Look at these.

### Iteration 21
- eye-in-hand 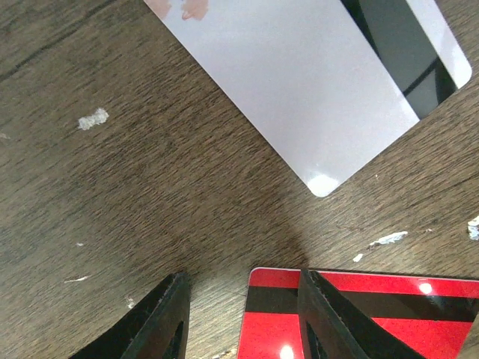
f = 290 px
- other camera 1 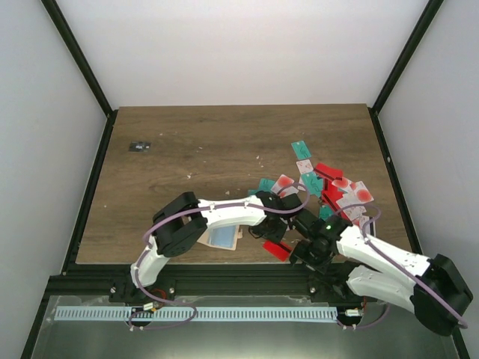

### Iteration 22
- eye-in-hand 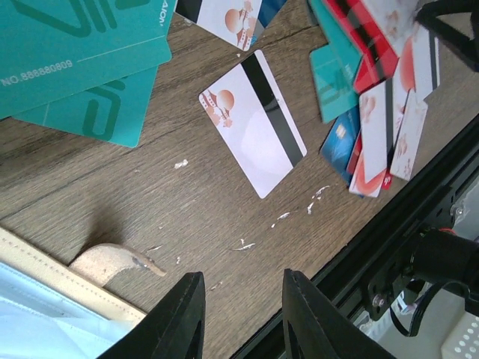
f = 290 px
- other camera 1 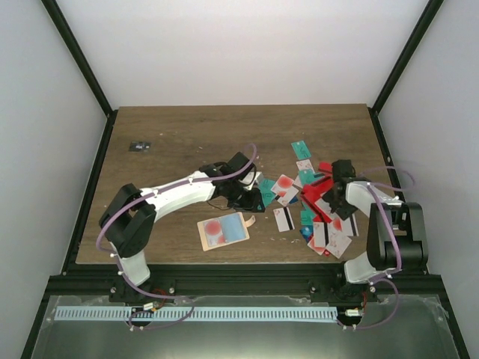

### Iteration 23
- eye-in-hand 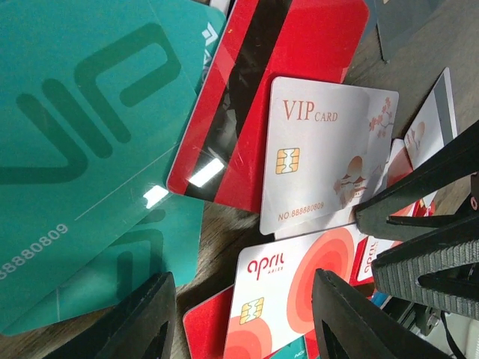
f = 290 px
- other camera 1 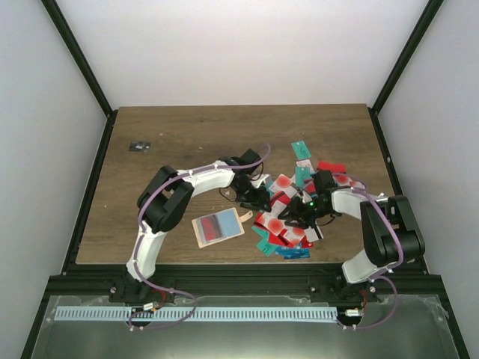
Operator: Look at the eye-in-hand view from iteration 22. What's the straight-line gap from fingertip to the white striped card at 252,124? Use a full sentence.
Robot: The straight-line distance between the gripper tips and the white striped card at 252,124 is 5 inches.
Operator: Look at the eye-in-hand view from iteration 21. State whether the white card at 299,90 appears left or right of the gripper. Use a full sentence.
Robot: The lateral correction needed for the white card at 299,90 is to the right.
